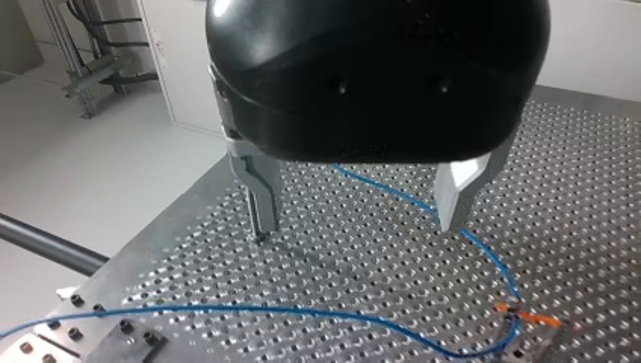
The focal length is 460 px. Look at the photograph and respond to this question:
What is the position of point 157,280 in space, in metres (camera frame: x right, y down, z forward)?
(-0.177, 0.095, 0.491)

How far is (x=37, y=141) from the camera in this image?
200.5cm

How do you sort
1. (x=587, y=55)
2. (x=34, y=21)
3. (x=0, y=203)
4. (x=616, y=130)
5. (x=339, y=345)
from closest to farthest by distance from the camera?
(x=339, y=345) < (x=616, y=130) < (x=587, y=55) < (x=0, y=203) < (x=34, y=21)

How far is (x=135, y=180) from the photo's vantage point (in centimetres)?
176.9

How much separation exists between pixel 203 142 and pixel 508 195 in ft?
5.162

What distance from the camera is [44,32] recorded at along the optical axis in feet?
7.792

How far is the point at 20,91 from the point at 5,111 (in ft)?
0.640

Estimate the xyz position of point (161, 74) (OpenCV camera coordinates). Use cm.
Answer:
(-66.5, -47.5, 187.9)

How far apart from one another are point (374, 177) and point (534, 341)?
27.7 centimetres

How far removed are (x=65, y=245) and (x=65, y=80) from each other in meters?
2.231

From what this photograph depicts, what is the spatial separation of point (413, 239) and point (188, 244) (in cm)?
25.9

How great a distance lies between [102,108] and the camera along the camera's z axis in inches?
86.52

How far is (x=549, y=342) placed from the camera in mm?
419

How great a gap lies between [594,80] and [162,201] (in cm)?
140.3

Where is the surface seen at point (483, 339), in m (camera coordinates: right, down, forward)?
(0.146, 0.136, 0.424)

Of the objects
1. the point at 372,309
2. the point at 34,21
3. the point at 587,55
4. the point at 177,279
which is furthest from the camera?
the point at 34,21

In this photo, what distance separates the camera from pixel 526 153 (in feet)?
2.127

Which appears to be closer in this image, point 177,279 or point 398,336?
point 398,336

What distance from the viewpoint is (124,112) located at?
2.156 m

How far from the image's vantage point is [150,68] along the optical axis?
2.225 meters

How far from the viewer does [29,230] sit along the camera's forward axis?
23.35 inches

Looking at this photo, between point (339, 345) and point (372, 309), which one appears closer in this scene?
point (339, 345)

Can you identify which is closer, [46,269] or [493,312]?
[493,312]
